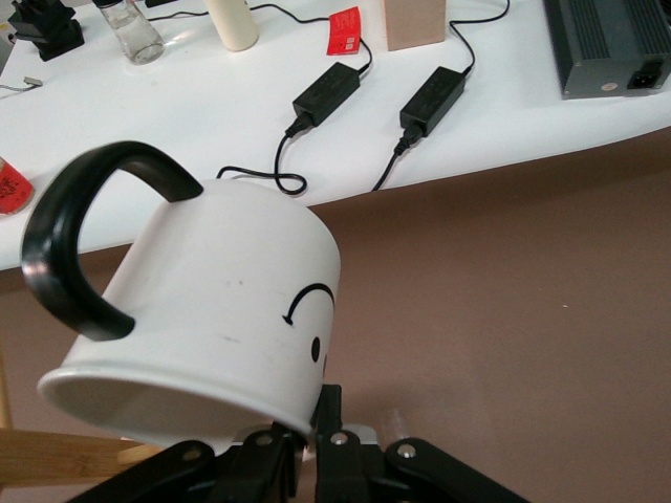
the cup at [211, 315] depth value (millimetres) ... 114
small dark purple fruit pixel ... No small dark purple fruit in view.
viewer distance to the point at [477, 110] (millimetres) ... 577
